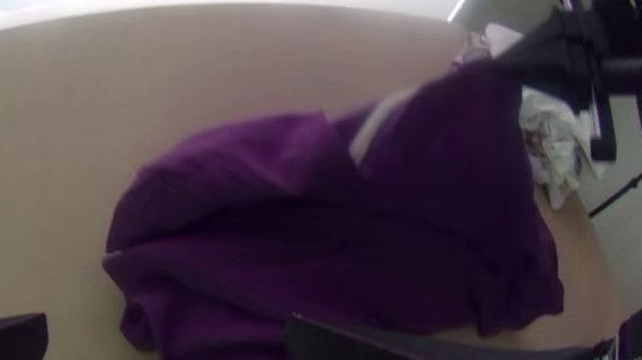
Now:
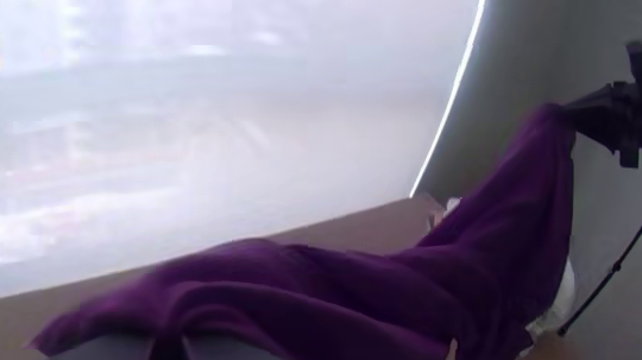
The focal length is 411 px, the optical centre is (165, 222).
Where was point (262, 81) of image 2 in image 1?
out of view
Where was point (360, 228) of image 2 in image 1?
[395, 27]
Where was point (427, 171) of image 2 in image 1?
[457, 21]
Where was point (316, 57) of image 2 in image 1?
out of view
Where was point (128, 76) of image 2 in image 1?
out of view
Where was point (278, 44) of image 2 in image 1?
out of view
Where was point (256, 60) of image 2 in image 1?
out of view
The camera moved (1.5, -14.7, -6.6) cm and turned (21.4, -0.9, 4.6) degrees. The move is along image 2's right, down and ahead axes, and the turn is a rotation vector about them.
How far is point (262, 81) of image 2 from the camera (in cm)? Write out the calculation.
Same point in image 1: out of view, so can't triangulate
Depth ~ 74.6 cm
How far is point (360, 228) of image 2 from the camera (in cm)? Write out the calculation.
Same point in image 1: (395, 27)
Lens distortion: too large to triangulate
Depth ~ 70.6 cm
